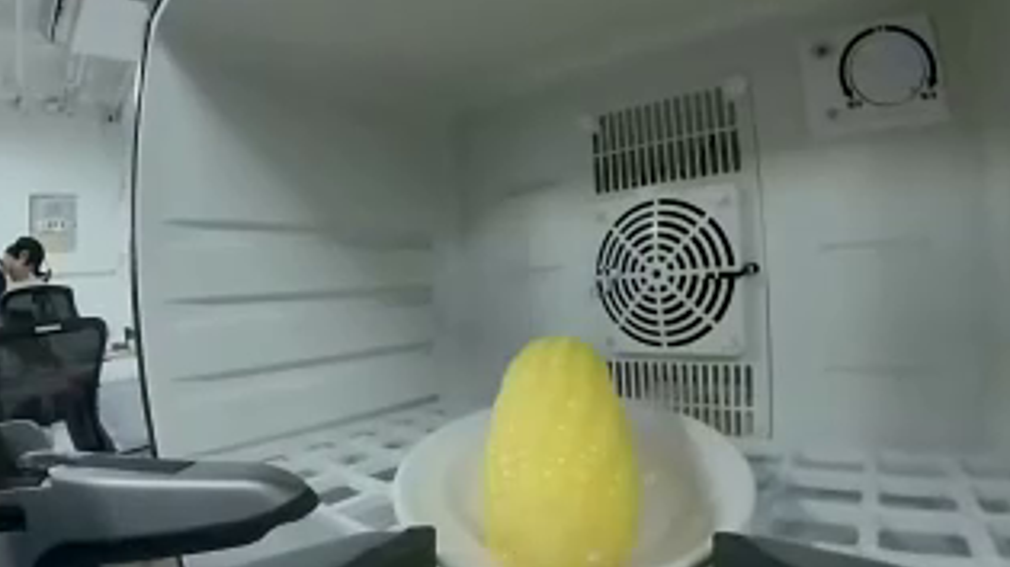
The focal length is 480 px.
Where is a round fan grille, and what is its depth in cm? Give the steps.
Position in the image: (668, 270)
Edges: (668, 200), (668, 347)
Span in the image = 347 - 200 = 147 px
Actual span ≈ 8.0 cm
Distance = focal length * actual span / span in the image = 480 * 8.0 / 147 = 26.1 cm
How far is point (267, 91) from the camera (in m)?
0.24
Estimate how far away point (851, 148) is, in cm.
20.6
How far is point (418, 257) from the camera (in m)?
0.34
